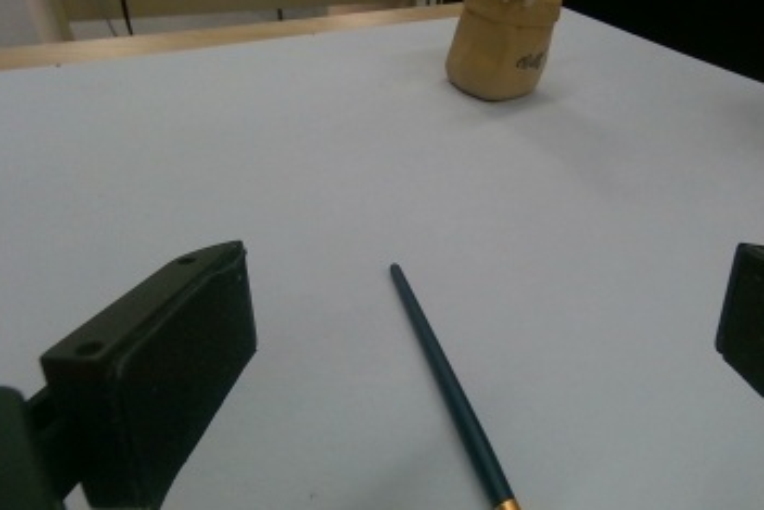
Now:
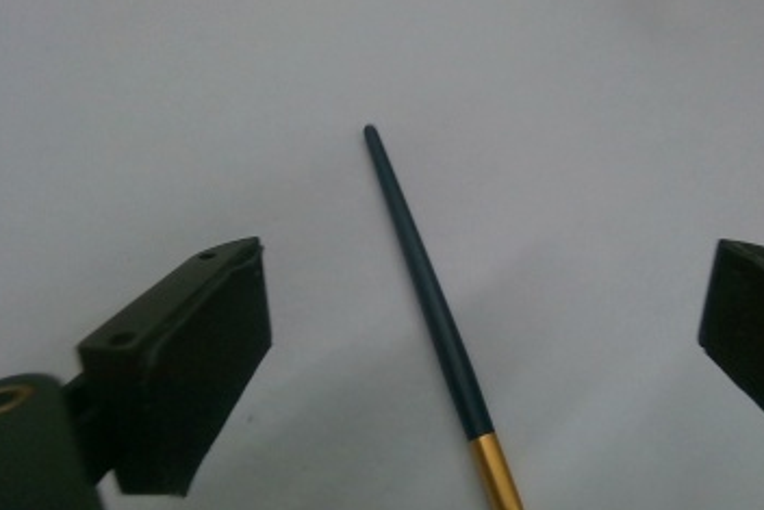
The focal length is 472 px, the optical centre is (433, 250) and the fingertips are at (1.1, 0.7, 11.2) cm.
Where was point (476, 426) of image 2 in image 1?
[499, 493]
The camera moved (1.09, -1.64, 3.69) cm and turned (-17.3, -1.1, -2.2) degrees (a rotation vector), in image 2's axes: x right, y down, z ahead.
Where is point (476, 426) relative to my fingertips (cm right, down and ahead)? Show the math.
Match in image 1: (499, 493)
Lens distortion: small
With the camera's turn undone = (499, 493) rotated by (17.3, 1.1, 2.2) degrees = (495, 335)
Parallax in y = 335 - 426 = -91 px
Pixels from centre = 335 - 250 = 85 px
Depth = (focal length * move down - pixels from centre * move ahead) / parallax = (472 * (-1.64) - 85 * 3.69) / (-91) = (-774.08 - 313.65) / (-91) = -1087.73 / (-91) = 12.0 cm
Right of the camera = (x - centre x) * depth / focal length = (476 - 433) * 12.0 / 472 = 1.1 cm
Down from the camera = (y - centre y) * depth / focal length = (426 - 250) * 12.0 / 472 = 4.5 cm
From the fingertips = (right, down, depth) - fingertips = (1.1, 4.5, 12.0) - (1.1, 0.7, 11.2) = (0.0, 3.8, 0.8) cm
Between the fingers? no
